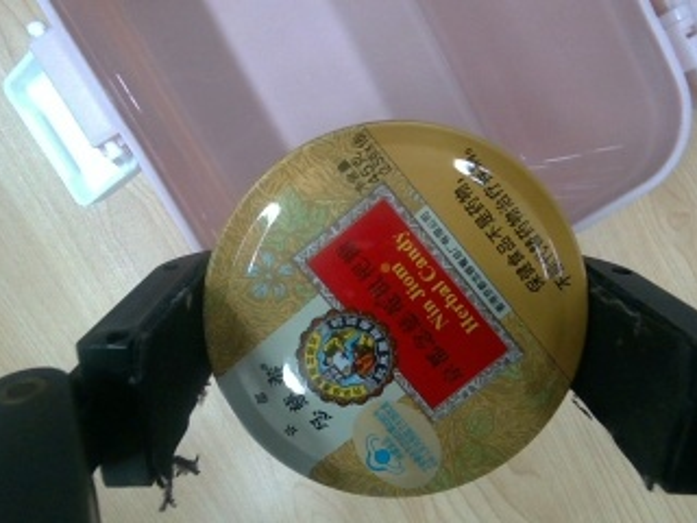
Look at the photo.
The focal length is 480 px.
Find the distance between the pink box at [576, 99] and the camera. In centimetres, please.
17.9 centimetres.

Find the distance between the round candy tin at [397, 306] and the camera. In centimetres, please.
8.1 centimetres.

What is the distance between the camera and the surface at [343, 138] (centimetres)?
8.0 centimetres.

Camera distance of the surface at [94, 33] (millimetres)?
135 millimetres.

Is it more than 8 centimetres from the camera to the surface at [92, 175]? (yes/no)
Yes.

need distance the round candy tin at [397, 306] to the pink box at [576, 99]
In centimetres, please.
14.3 centimetres.

